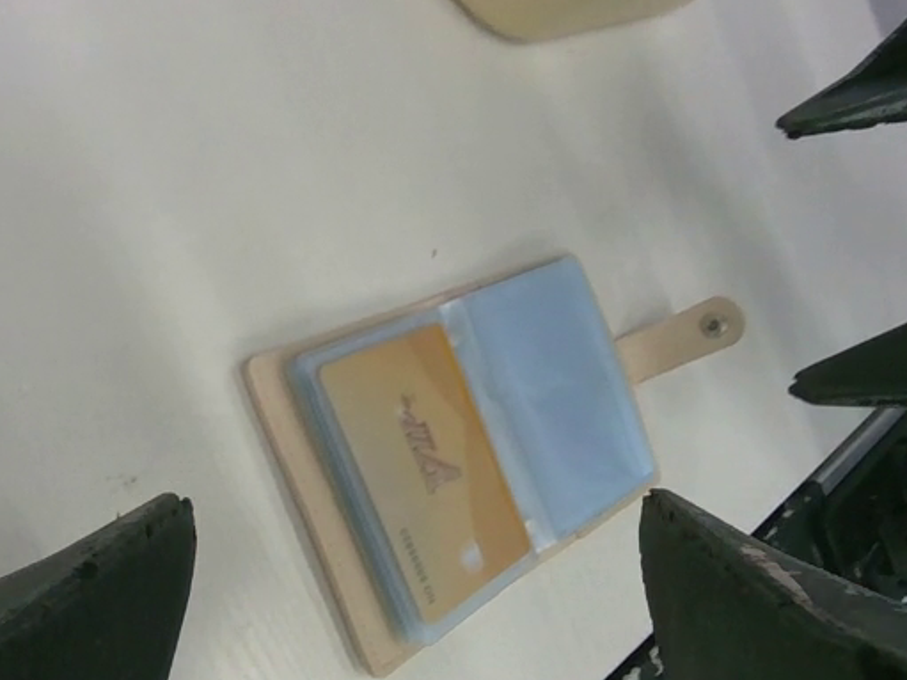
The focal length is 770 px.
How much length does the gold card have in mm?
85

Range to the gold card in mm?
242

